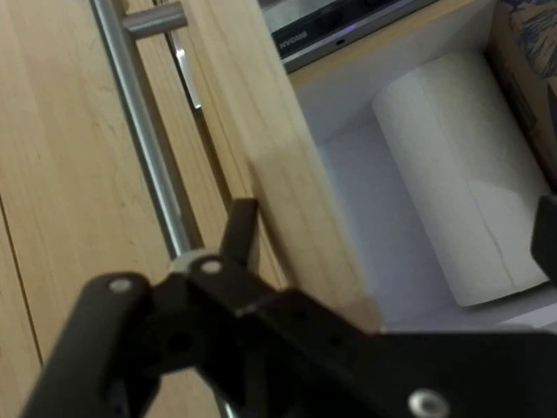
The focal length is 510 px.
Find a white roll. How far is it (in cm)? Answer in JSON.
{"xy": [464, 159], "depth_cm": 59.1}
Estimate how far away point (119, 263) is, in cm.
53.1
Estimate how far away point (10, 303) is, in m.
0.558
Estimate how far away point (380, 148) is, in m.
0.736
